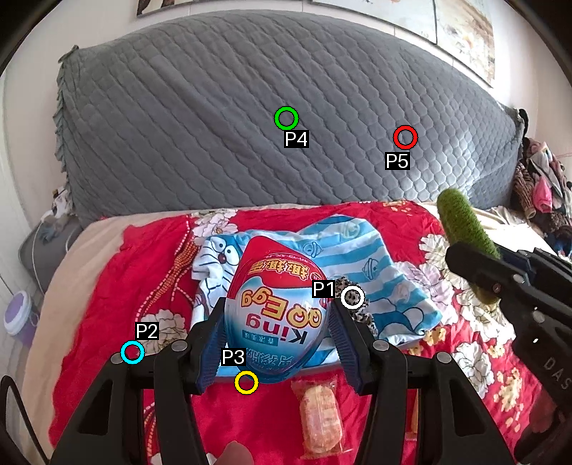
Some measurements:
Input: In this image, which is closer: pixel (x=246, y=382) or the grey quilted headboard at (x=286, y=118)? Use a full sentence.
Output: Out of pixel (x=246, y=382) and the grey quilted headboard at (x=286, y=118), closest to the camera is pixel (x=246, y=382).
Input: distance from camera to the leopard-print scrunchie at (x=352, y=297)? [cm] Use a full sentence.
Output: From the lens, the leopard-print scrunchie at (x=352, y=297) is about 28.6 centimetres away.
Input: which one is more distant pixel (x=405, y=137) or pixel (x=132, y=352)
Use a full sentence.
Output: Seen from the camera, of pixel (x=405, y=137) and pixel (x=132, y=352) the further one is pixel (x=405, y=137).
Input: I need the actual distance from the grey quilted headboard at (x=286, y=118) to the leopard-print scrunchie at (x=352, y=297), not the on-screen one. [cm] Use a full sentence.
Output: A string stretched from the grey quilted headboard at (x=286, y=118) to the leopard-print scrunchie at (x=352, y=297) would measure 44.7 centimetres.
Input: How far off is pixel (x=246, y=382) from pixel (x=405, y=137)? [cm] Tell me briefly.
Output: The Euclidean distance from pixel (x=405, y=137) to pixel (x=246, y=382) measures 73.4 centimetres.
